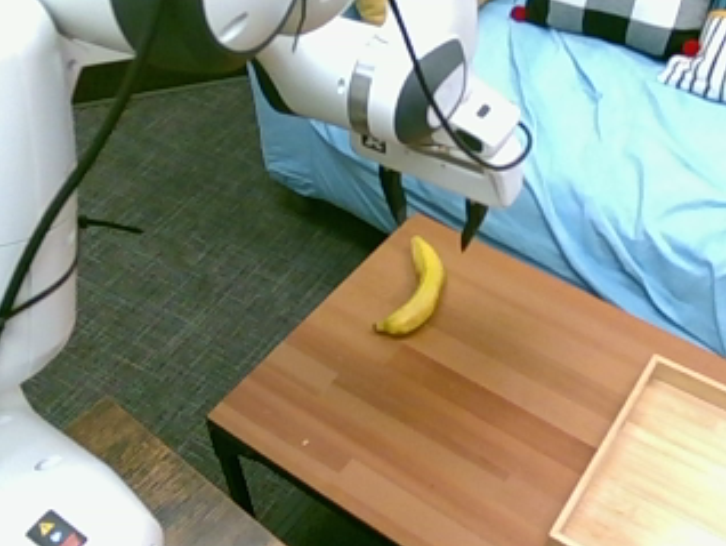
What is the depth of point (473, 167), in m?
0.97
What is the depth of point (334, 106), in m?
0.83
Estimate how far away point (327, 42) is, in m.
0.83
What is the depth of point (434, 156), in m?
0.99
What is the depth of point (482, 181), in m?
0.98
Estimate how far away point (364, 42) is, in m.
0.82
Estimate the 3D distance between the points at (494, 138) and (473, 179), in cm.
7.4
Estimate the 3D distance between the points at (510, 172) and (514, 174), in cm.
1.3
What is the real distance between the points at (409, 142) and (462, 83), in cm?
8.0
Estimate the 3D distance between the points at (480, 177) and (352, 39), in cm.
22.3
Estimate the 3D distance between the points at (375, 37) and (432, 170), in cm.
21.3
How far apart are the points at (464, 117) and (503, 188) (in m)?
0.09
